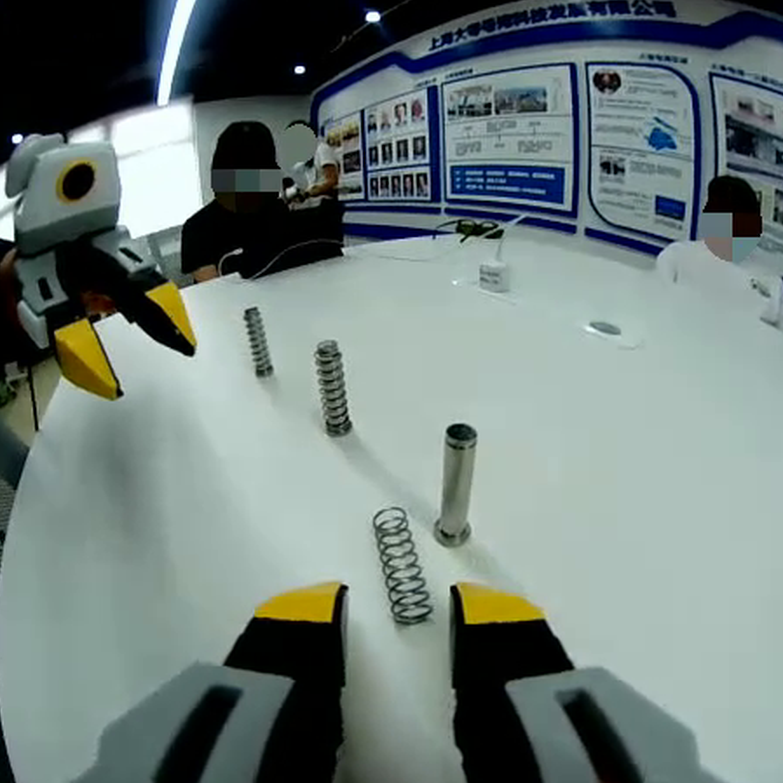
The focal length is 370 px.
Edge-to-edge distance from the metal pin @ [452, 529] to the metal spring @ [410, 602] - 1.0 cm
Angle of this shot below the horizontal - 31°
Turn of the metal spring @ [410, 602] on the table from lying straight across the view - 80°
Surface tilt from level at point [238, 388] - 0°
